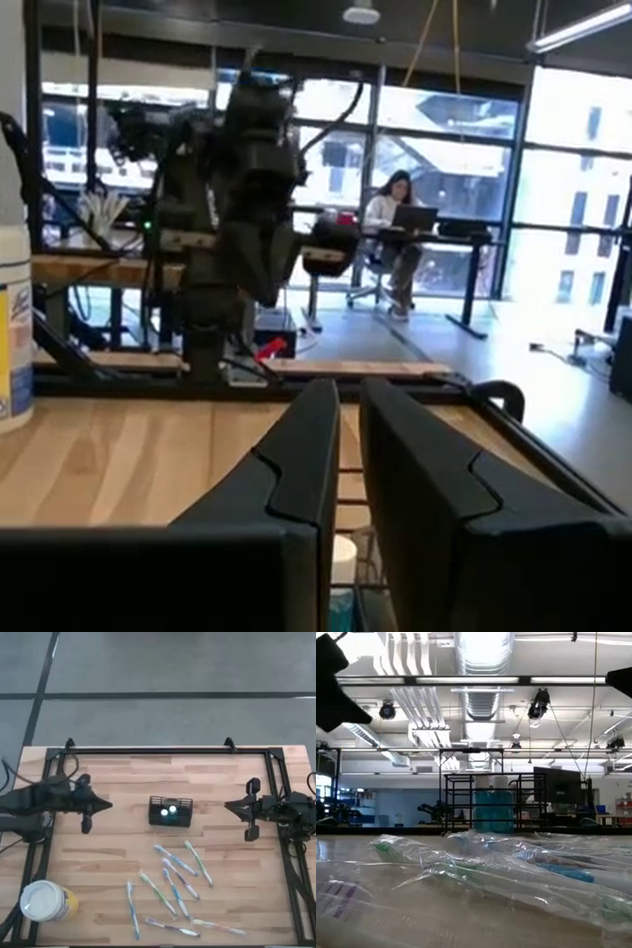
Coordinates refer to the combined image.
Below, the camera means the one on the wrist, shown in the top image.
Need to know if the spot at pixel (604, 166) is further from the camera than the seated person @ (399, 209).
Yes

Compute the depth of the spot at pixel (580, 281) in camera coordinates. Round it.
5.2 m

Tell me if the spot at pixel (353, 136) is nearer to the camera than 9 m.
Yes

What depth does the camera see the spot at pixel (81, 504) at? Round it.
0.5 m

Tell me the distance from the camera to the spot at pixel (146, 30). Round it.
4.3 m

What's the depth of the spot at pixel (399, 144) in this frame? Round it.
4.9 m

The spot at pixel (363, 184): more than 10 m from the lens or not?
No

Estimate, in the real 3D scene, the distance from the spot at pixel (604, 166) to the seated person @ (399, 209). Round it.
2.1 m

